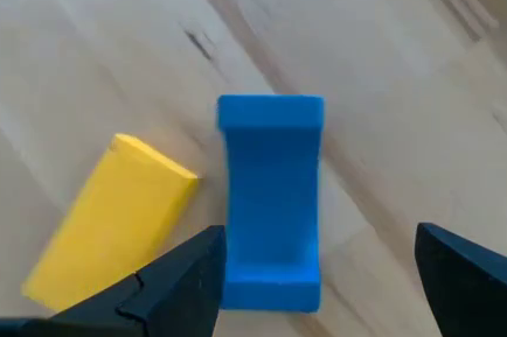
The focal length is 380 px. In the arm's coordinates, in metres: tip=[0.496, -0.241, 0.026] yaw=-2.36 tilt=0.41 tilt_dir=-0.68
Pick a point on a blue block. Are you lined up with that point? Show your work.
Blue block: pixel (271, 202)
Going straight down, the gripper lands at: (324, 234)
Gap right in the image ≈ -0.016 m
Gap up in the image ≈ 0.011 m
Image right, in the arm's axes = (cos(yaw), sin(yaw)) = (cos(-2.36), sin(-2.36)) = (-0.710, -0.704)
Image up, in the arm's axes = (-sin(yaw), cos(yaw)) = (0.704, -0.710)
Move = gap right × image right + gap up × image up = -0.016 × (-0.710, -0.704) + 0.011 × (0.704, -0.710) = (0.019, 0.003) m
Target = tip + move = (0.496, -0.241) + (0.019, 0.003) = (0.515, -0.238) m
Distance to move = √(0.019² + 0.003²) = 0.019 m
Lined up (within 0.02 m)? 0.019 < 0.02, so yes
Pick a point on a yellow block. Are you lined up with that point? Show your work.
Yellow block: pixel (113, 220)
Going straight down, the gripper lands at: (324, 234)
Gap right in the image ≈ -0.067 m
Gap up in the image ≈ 0.005 m
Image right, in the arm's axes = (cos(yaw), sin(yaw)) = (cos(-2.36), sin(-2.36)) = (-0.710, -0.704)
Image up, in the arm's axes = (-sin(yaw), cos(yaw)) = (0.704, -0.710)
Move = gap right × image right + gap up × image up = -0.067 × (-0.710, -0.704) + 0.005 × (0.704, -0.710) = (0.051, 0.044) m
Target = tip + move = (0.496, -0.241) + (0.051, 0.044) = (0.547, -0.197) m
Distance to move = √(0.051² + 0.044²) = 0.067 m
Lined up (within 0.02 m)? 0.067 ≥ 0.02, so no
